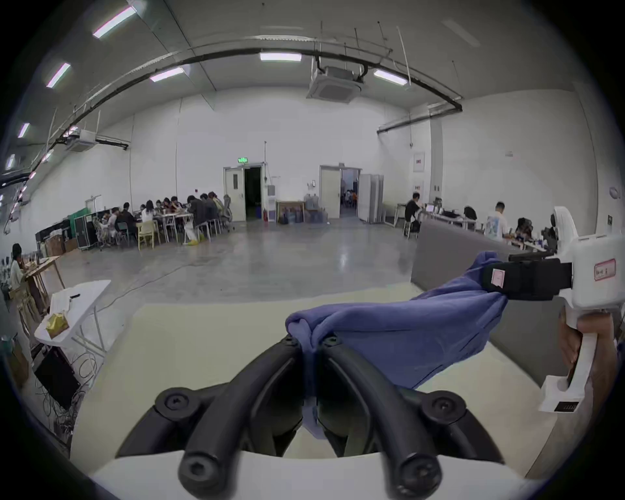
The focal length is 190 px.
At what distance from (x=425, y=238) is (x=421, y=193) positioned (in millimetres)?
7275

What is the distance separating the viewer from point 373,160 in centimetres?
685.6

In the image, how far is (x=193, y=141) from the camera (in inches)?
202.21

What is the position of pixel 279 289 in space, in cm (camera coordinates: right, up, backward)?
(-42.1, -48.8, -229.0)

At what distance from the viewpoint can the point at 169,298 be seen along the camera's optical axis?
183.7 centimetres

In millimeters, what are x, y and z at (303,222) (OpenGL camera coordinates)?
(-327, 973, -6355)

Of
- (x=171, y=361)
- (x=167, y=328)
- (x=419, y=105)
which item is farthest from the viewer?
(x=419, y=105)

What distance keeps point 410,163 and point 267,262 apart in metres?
7.91

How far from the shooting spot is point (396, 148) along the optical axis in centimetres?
683.7

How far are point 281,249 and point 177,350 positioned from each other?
10.620 ft

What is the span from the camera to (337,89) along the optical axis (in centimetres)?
276.9

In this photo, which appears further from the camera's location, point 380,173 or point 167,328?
point 380,173

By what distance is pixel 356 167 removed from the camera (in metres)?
6.82

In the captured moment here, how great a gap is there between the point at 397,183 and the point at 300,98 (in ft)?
17.77

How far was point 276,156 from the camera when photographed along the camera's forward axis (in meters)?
6.09

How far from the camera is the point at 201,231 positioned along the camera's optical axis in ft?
14.04

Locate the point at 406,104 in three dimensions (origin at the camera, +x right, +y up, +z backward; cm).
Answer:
(418.5, 649.8, -582.9)

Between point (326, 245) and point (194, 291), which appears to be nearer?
point (194, 291)

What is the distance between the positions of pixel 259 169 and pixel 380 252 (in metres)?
5.28

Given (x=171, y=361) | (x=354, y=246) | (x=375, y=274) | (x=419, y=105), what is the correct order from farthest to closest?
(x=419, y=105) → (x=354, y=246) → (x=375, y=274) → (x=171, y=361)

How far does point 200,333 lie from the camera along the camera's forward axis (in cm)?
76.5

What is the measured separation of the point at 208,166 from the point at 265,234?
12.311 ft

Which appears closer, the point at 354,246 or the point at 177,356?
the point at 177,356
